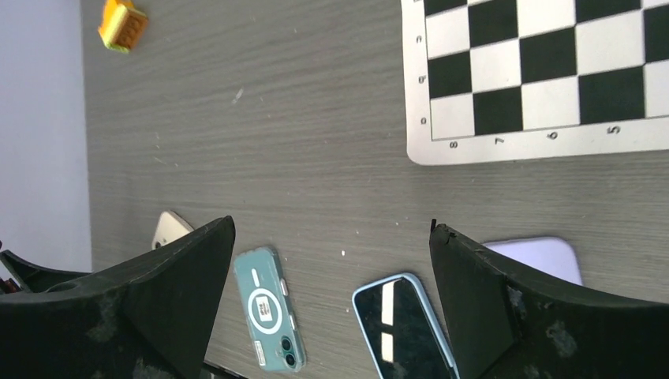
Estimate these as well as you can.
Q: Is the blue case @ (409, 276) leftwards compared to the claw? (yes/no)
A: no
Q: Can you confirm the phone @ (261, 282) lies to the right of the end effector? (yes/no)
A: no
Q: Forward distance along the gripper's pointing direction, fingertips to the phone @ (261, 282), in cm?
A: 9.7
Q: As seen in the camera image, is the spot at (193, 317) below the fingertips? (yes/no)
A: yes
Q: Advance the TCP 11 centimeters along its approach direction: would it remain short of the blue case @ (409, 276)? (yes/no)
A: no
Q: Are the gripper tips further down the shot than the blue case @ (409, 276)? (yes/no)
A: no
